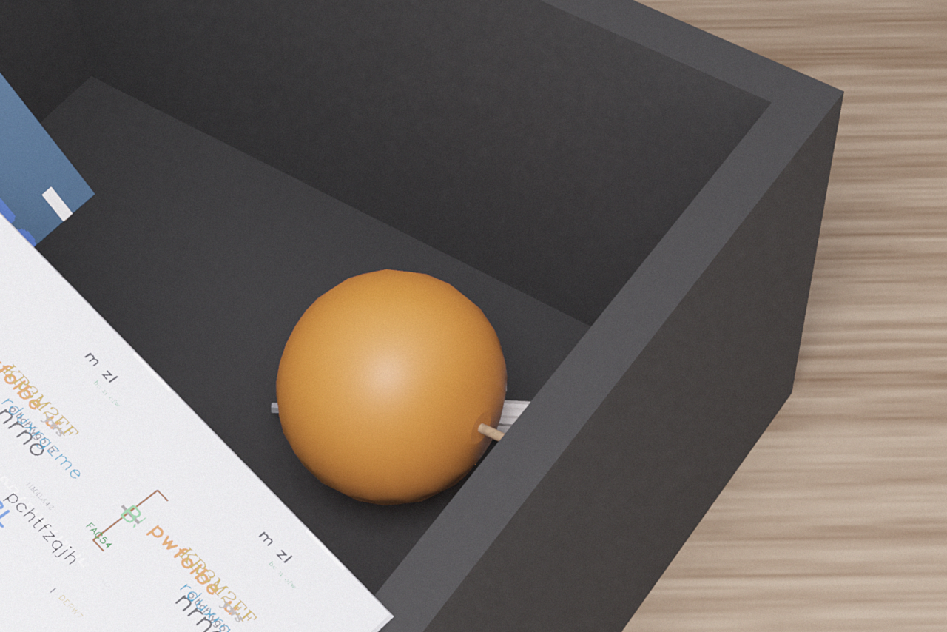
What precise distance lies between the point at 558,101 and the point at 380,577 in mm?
133

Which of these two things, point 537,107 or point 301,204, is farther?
point 301,204

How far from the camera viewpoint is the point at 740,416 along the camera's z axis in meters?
0.56

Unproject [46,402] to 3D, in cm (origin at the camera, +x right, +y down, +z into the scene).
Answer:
(-8.3, 1.7, 41.3)

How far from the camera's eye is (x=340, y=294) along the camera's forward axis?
0.54 meters

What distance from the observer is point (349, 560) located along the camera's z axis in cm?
56.5

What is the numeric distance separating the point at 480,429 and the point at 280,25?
13.9 cm

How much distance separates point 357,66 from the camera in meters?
0.59

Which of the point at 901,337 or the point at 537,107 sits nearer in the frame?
the point at 537,107

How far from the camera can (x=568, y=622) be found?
1.657ft

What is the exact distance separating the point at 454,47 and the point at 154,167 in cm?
13.4

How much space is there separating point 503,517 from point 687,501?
0.13 meters

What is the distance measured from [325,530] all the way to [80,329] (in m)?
0.16

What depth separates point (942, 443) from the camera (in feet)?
1.94

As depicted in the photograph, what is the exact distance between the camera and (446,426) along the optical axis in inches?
20.93

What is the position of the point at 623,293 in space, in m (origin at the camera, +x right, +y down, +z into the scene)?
(0.033, -0.005, 0.470)

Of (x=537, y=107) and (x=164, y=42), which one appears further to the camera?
(x=164, y=42)

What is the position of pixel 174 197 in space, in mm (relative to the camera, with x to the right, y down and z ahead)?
(-91, -36, 647)

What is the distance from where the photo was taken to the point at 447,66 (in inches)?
22.43

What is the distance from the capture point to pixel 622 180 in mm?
559

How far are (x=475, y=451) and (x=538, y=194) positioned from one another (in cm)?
8.1
